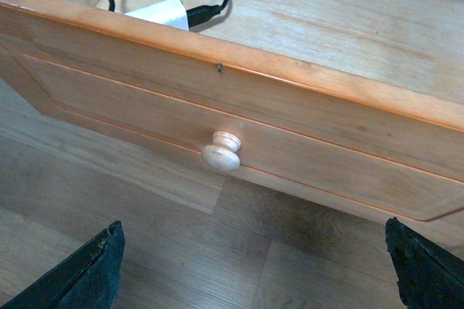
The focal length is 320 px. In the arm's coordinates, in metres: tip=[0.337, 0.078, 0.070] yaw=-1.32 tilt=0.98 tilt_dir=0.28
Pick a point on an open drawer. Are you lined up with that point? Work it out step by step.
Open drawer: pixel (304, 133)
Going straight down, the gripper lands at: (238, 296)
Offset right in the picture ≈ 0.032 m
Offset up in the picture ≈ 0.062 m
Picture right, in the arm's axes = (cos(yaw), sin(yaw)) = (cos(-1.32), sin(-1.32)) = (0.248, -0.969)
Picture up, in the arm's axes = (-sin(yaw), cos(yaw)) = (0.969, 0.248)
Move = offset right × picture right + offset up × picture up = 0.032 × (0.248, -0.969) + 0.062 × (0.969, 0.248) = (0.068, -0.016) m
New position = tip + move = (0.337, 0.078) + (0.068, -0.016) = (0.405, 0.062) m
Length of the move = √(0.068² + (-0.016)²) = 0.070 m
Lined up (within 0.02 m)? 0.070 ≥ 0.02, so no
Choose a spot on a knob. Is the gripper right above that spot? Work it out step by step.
Knob: pixel (222, 151)
Going straight down, the gripper lands at: (238, 296)
Offset right in the picture ≈ -0.012 m
Offset up in the picture ≈ 0.063 m
Picture right, in the arm's axes = (cos(yaw), sin(yaw)) = (cos(-1.32), sin(-1.32)) = (0.248, -0.969)
Picture up, in the arm's axes = (-sin(yaw), cos(yaw)) = (0.969, 0.248)
Move = offset right × picture right + offset up × picture up = -0.012 × (0.248, -0.969) + 0.063 × (0.969, 0.248) = (0.058, 0.027) m
New position = tip + move = (0.337, 0.078) + (0.058, 0.027) = (0.395, 0.105) m
Length of the move = √(0.058² + 0.027²) = 0.064 m
Lined up (within 0.02 m)? 0.064 ≥ 0.02, so no
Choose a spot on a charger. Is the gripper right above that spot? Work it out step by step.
Charger: pixel (161, 13)
Going straight down, the gripper lands at: (238, 296)
Offset right in the picture ≈ -0.061 m
Offset up in the picture ≈ 0.187 m
Picture right, in the arm's axes = (cos(yaw), sin(yaw)) = (cos(-1.32), sin(-1.32)) = (0.248, -0.969)
Picture up, in the arm's axes = (-sin(yaw), cos(yaw)) = (0.969, 0.248)
Move = offset right × picture right + offset up × picture up = -0.061 × (0.248, -0.969) + 0.187 × (0.969, 0.248) = (0.166, 0.105) m
New position = tip + move = (0.337, 0.078) + (0.166, 0.105) = (0.503, 0.183) m
Length of the move = √(0.166² + 0.105²) = 0.196 m
Lined up (within 0.02 m)? 0.196 ≥ 0.02, so no
